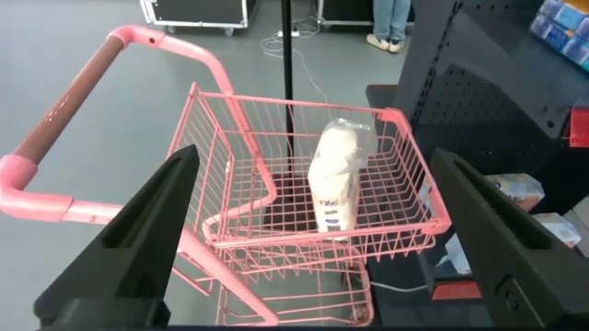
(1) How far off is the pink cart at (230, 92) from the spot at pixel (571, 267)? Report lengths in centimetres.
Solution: 66.6 centimetres
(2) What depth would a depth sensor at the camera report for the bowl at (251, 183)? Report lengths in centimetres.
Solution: Not found
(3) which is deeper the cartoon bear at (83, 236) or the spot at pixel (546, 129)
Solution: Not in the image
